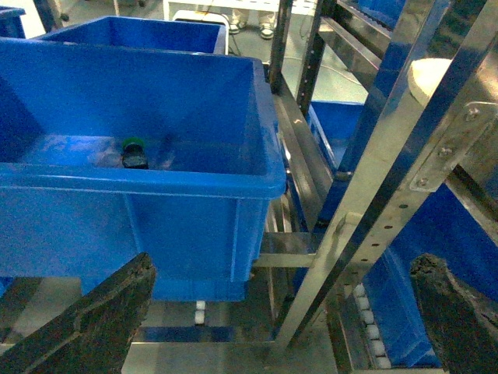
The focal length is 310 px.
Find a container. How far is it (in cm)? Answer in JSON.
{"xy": [118, 31], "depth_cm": 89.7}
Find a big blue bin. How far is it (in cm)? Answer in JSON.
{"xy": [80, 213], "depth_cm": 28.7}
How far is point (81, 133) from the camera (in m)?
0.601
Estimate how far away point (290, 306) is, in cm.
59.9
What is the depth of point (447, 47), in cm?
24.9
